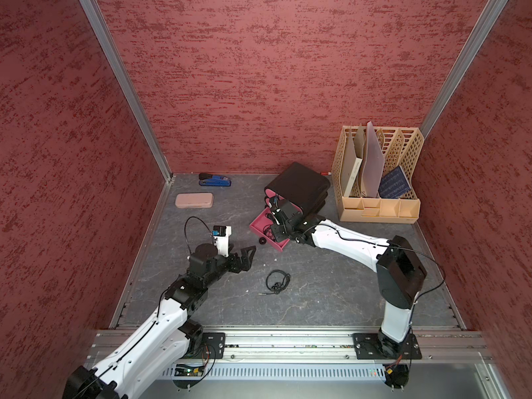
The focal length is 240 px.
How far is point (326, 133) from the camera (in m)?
1.077
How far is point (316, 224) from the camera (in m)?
0.630
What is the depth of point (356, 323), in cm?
80.6
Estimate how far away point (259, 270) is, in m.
0.914
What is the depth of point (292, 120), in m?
1.025
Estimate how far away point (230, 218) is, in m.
1.067
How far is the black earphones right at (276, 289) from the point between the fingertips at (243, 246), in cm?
20.5
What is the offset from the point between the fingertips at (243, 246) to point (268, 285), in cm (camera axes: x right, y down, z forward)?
8.1, 15.6, 6.9
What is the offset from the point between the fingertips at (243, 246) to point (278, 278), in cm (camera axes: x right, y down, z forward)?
12.1, 13.6, 9.1
